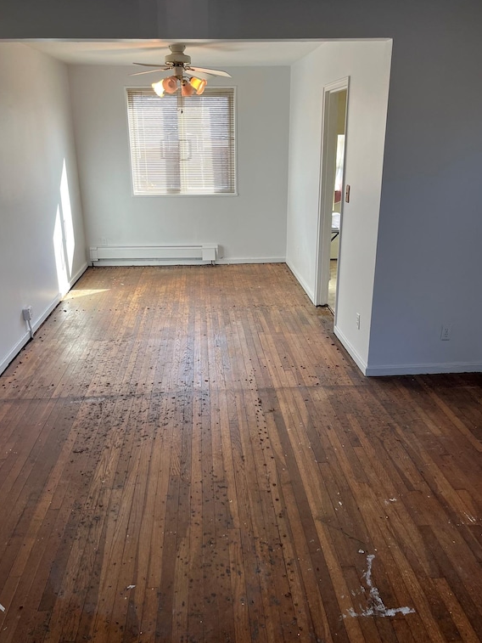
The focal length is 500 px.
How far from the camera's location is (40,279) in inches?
189

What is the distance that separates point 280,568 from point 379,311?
6.75ft

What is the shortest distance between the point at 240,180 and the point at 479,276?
3928mm

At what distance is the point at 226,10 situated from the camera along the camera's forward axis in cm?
284

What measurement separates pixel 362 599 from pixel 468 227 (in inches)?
99.5

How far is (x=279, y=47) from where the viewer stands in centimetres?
491

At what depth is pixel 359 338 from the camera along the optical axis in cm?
391

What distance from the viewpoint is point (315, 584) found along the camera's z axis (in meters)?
2.03

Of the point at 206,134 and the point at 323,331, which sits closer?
the point at 323,331

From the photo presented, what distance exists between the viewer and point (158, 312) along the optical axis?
202 inches

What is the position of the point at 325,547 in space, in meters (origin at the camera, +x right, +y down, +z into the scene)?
(0.37, 1.00, 2.21)

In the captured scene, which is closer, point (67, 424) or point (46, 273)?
point (67, 424)

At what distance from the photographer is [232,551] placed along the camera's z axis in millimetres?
2191

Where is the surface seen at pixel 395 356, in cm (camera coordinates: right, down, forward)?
(116, 26, 374)

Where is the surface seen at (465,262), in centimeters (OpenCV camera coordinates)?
(157, -42, 353)

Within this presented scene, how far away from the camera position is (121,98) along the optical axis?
637 centimetres

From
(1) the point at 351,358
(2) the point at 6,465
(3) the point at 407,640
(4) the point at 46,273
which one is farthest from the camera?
(4) the point at 46,273

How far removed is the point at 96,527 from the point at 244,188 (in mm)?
5298

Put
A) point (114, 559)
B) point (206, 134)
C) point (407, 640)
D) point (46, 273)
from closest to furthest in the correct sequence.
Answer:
point (407, 640) < point (114, 559) < point (46, 273) < point (206, 134)

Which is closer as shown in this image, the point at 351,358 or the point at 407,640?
the point at 407,640

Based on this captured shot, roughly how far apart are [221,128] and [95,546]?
564cm

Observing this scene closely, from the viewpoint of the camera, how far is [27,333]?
4.38 m

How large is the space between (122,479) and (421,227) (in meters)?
2.51
